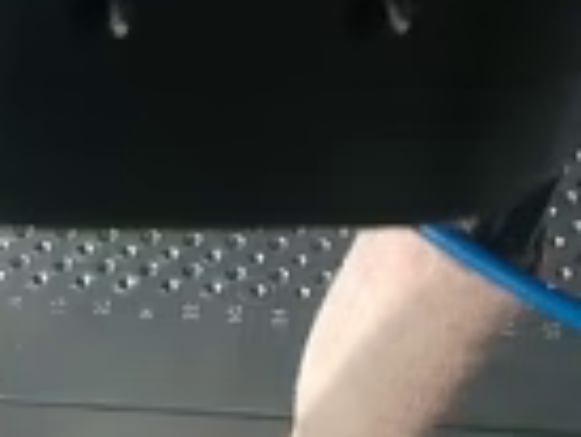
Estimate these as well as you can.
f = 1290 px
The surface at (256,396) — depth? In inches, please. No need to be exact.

22 inches

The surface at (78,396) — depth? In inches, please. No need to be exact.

21 inches

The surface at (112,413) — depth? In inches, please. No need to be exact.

21 inches

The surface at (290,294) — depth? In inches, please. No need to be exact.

23 inches

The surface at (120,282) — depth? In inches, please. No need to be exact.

23 inches

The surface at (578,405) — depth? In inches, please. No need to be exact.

23 inches

